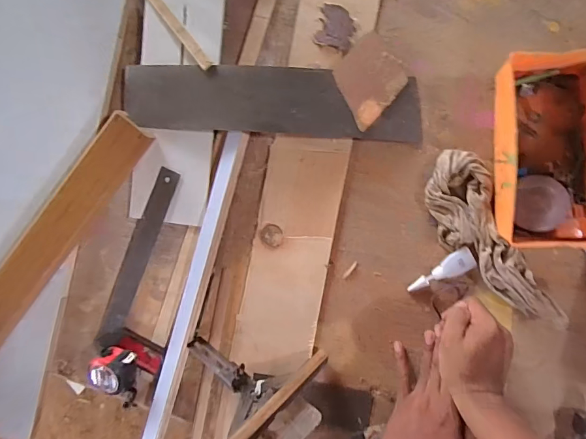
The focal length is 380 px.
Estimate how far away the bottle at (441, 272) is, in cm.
55.4
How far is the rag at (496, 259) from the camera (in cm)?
54.1
